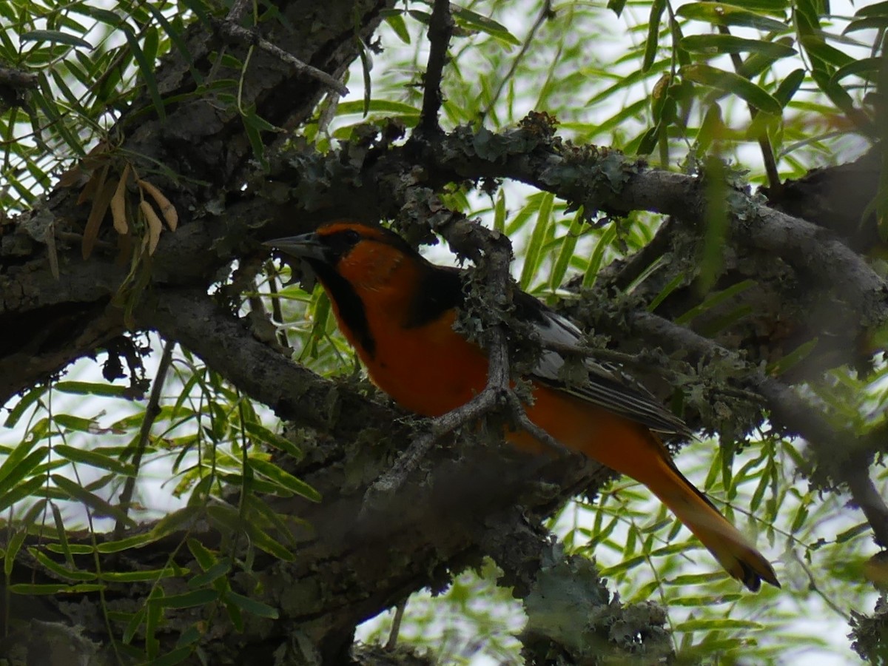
[request] The bird seen at (456,372) is how far from the camera, in mm? Digits only.
[reply] 463
[request] Not the pixel distance, the real one: how far is the bird seen at (456,372) from the small branch seen at (143,434), in mm? Digits only.
[reply] 95
[request] What depth would a depth sensor at the camera report for the small branch seen at (143,434), in mm? Digits only.
[reply] 435
